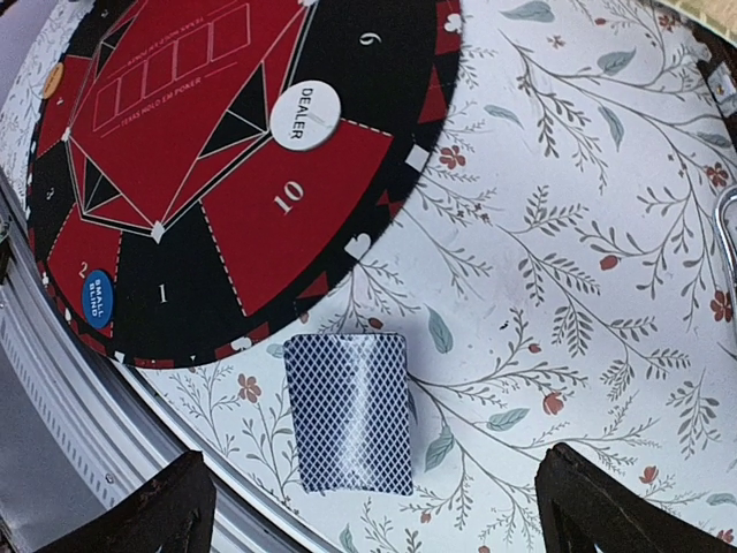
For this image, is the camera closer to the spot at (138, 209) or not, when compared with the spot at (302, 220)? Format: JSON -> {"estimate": false}
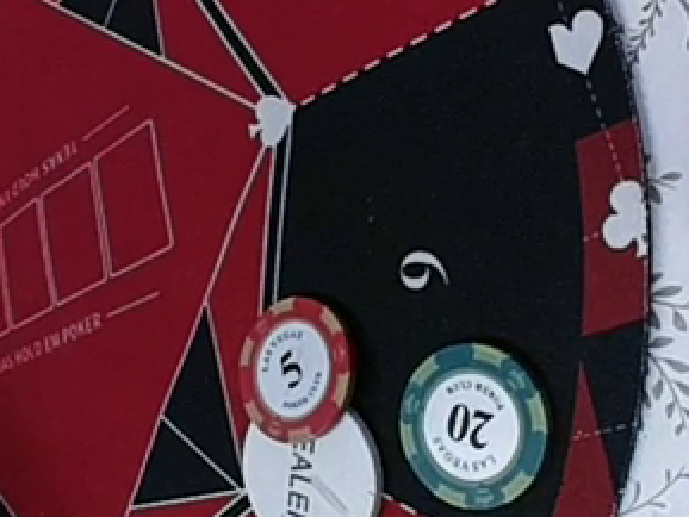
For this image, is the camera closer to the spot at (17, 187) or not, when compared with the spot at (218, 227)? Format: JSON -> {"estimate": false}
